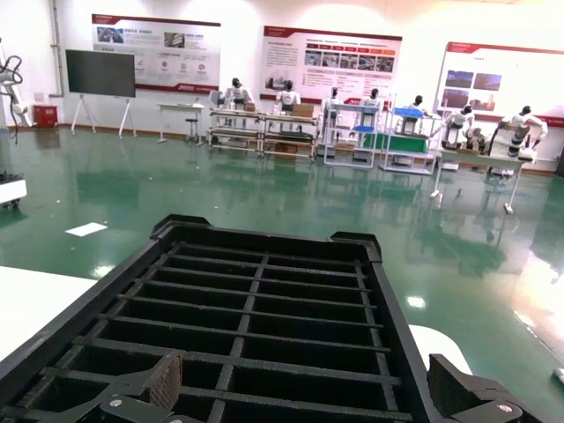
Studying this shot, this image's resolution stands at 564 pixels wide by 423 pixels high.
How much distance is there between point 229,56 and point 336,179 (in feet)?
11.99

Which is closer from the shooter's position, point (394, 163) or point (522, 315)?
point (522, 315)

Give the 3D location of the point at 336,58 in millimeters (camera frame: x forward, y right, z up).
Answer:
(6910, 1051, 3119)

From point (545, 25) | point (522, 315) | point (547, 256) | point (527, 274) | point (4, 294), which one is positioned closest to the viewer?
point (4, 294)

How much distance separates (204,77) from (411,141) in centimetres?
443.3

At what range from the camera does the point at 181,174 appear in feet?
15.87

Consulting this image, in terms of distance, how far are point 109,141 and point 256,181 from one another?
386.5cm

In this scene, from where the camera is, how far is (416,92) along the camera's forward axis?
22.599ft

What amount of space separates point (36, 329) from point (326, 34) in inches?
292.80

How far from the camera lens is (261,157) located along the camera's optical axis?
22.631 ft

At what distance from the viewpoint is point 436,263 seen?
273.6 cm

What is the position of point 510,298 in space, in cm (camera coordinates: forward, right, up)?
(228.5, 151.7, -56.6)

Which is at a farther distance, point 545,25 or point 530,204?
point 545,25

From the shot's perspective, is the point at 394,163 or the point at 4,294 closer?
the point at 4,294

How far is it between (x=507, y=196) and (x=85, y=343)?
20.987 ft

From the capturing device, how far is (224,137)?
723.7 cm

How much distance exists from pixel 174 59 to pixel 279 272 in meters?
7.81

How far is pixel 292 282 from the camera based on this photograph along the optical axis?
0.46m

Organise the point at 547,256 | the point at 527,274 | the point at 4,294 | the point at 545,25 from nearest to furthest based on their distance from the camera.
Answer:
the point at 4,294 → the point at 527,274 → the point at 547,256 → the point at 545,25

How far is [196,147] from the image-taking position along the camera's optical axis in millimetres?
7334

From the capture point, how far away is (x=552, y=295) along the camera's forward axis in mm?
2388

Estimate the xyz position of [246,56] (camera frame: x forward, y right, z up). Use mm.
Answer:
(7069, -772, 3226)

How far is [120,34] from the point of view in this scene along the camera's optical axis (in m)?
7.12
